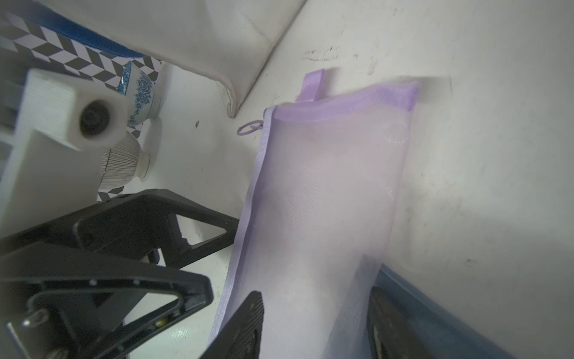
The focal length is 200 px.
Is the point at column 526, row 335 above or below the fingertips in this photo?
below

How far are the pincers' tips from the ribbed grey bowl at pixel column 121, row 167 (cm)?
around 40.1 cm

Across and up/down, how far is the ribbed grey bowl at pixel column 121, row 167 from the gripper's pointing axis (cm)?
left: 31.0 cm, down: 3.5 cm

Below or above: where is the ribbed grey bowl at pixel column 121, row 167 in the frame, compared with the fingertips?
above

